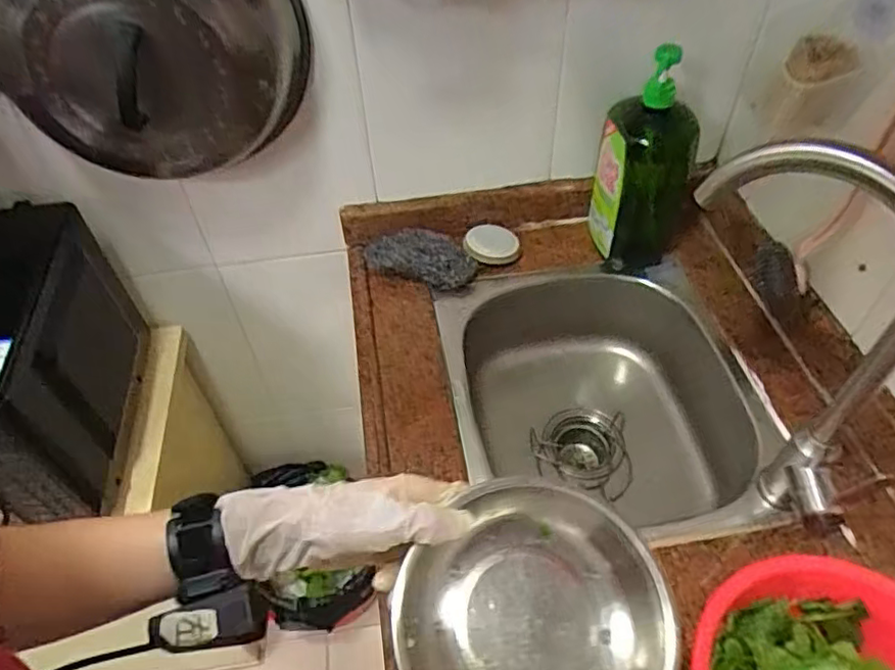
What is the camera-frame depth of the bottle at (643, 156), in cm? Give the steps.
Edges: (670, 42), (623, 269)
Real span parallel to the image plane: about 29.7 cm
Span in the image = sqrt((670 - 623)^2 + (269 - 42)^2) = 232 px
Focal length: about 630 px
Depth = focal length * real span / span in the image = 630 * 29.7 / 232 = 80.7 cm
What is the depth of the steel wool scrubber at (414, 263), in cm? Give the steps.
Edges: (369, 241), (475, 277)
Real span parallel to the image plane: about 15.9 cm
Span in the image = sqrt((475 - 369)^2 + (277 - 241)^2) = 112 px
Depth = focal length * real span / span in the image = 630 * 15.9 / 112 = 89.4 cm
